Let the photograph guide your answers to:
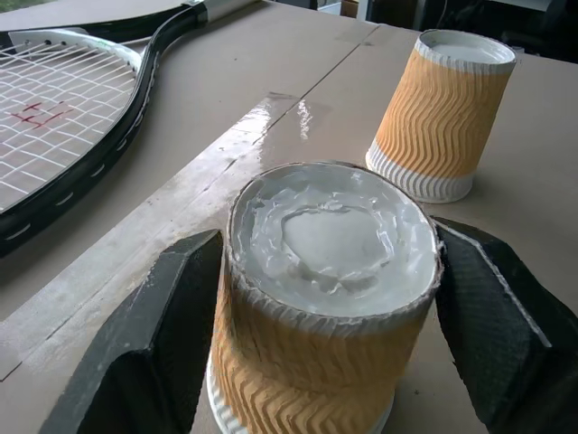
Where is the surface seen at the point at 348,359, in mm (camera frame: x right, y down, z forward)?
(13, 31, 78)

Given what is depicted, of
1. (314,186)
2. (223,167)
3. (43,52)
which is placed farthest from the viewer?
(43,52)

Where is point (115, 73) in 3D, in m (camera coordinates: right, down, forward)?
(-0.149, -0.124, 0.302)

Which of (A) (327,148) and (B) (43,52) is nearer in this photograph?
(A) (327,148)

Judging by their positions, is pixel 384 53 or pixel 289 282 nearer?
pixel 289 282

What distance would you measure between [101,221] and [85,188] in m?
0.026

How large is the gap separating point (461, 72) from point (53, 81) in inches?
11.90

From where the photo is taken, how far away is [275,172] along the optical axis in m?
0.102

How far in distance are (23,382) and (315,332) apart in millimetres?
128

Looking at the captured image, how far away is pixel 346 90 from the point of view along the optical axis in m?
0.324

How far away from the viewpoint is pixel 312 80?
0.335 m

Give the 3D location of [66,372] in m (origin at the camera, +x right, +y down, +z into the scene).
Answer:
(-0.087, 0.060, 0.137)

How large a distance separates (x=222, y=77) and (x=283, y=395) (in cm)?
30.5

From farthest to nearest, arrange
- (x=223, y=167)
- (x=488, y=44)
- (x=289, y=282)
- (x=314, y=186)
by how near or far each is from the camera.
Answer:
1. (x=223, y=167)
2. (x=488, y=44)
3. (x=314, y=186)
4. (x=289, y=282)

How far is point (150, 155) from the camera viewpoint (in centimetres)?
24.0

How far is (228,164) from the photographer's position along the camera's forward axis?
237mm

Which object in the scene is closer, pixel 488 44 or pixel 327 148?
pixel 488 44

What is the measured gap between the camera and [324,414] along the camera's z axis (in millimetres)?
91

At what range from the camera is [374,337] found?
76 mm

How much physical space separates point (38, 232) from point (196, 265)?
0.149 meters

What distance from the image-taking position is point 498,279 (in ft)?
0.216

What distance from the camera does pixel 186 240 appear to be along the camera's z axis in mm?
93

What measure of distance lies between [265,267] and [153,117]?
234 mm
